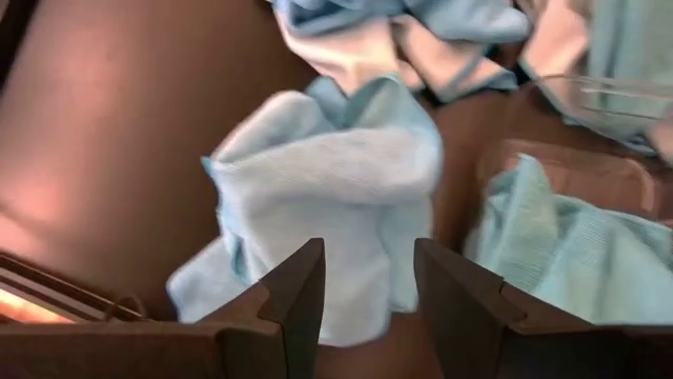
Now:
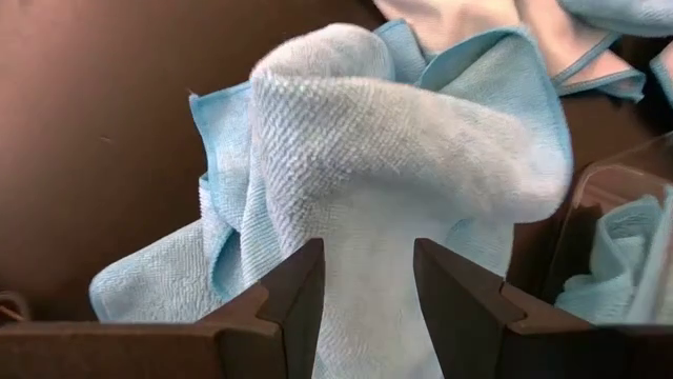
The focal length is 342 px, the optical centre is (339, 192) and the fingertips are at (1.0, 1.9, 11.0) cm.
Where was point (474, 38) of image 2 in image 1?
[366, 84]
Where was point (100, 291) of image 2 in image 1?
[173, 288]
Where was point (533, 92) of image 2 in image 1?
[412, 111]
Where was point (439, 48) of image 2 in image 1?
[351, 93]
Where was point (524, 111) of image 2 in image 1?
[411, 124]
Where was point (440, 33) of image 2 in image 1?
[350, 82]
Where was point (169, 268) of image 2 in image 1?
[210, 269]
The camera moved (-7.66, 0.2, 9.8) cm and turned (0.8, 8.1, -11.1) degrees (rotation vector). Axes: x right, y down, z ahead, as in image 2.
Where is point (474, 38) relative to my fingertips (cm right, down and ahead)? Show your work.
In image 1: (366, 84)
Lens distortion: small
Corrected for the turn = (366, 84) rotated by (-0.8, -8.1, 11.1) degrees = (338, 92)
Disparity in x = 338 − 474 = -136 px
Pixels from centre = 338 − 339 = -1 px
Depth = (focal length × move right − pixels from centre × move ahead) / disparity = (342 × (-7.66) − (-1) × 9.8) / (-136) = (-2619.72 − (-9.8)) / (-136) = -2609.92 / (-136) = 19.2 cm
Right of the camera ≈ 7.7 cm
Down from the camera ≈ -8.8 cm
Offset = (right, down, depth) − fingertips = (7.7, -8.8, 19.2) − (1.0, 1.9, 11.0) = (6.7, -10.7, 8.2) cm
Between the fingers? no
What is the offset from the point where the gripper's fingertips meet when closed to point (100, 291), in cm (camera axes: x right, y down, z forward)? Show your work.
In image 1: (173, 288)
Lens distortion: small
Corrected for the turn = (173, 288) rotated by (-0.8, -8.1, 11.1) degrees = (90, 260)
Disparity in y = 260 − 291 = -31 px
Pixels from centre = 260 − 192 = 68 px
Depth = (focal length × move down − pixels from centre × move ahead) / disparity = (342 × 0.2 − 68 × 9.8) / (-31) = (68.4 − 666.4) / (-31) = -598 / (-31) = 19.3 cm
Right of the camera ≈ -13.7 cm
Down from the camera ≈ 5.6 cm
Offset = (right, down, depth) − fingertips = (-13.7, 5.6, 19.3) − (1.0, 1.9, 11.0) = (-14.7, 3.7, 8.3) cm
Between the fingers? no
